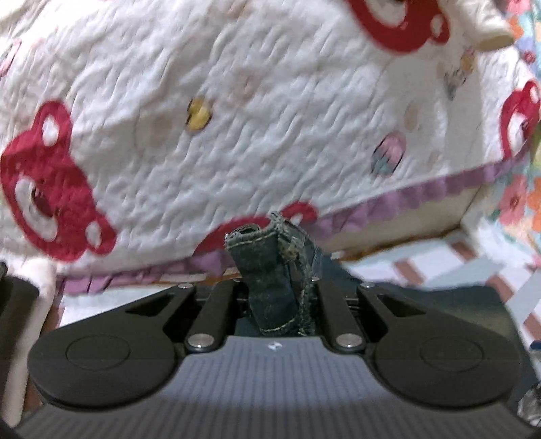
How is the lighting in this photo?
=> The scene is brightly and fairly evenly lit, so the pale cover shows up clearly.
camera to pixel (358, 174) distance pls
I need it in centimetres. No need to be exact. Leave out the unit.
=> 36
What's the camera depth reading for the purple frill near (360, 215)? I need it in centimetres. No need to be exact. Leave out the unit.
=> 38
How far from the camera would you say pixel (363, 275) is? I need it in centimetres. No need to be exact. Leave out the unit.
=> 40
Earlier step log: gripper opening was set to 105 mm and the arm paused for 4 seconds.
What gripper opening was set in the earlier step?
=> The gripper opening was set to 105 mm.
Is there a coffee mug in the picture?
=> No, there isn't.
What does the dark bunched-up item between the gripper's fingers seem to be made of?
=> It seems to be made of soft fabric.
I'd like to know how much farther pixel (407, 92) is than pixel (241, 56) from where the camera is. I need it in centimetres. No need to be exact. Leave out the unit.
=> 6
